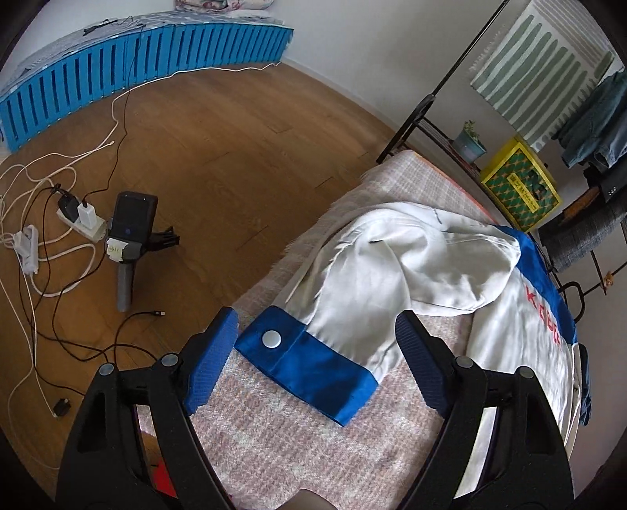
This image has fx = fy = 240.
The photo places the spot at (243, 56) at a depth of 1100 millimetres.
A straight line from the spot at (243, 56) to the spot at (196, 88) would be 510 millimetres long.
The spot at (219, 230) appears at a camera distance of 550 millimetres.
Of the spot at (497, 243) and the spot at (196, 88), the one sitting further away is the spot at (196, 88).
